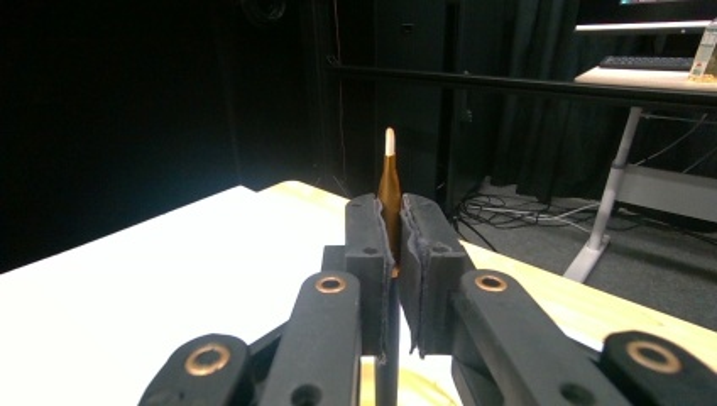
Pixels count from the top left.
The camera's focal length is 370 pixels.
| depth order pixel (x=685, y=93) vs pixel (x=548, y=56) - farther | pixel (x=548, y=56) |
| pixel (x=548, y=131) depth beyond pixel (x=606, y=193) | 45 cm |
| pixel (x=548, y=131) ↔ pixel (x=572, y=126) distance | 11 cm |
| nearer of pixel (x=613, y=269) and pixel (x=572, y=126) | pixel (x=613, y=269) |
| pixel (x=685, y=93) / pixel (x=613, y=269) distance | 90 cm |
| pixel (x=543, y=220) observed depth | 180 cm |
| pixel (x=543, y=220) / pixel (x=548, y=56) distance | 77 cm |
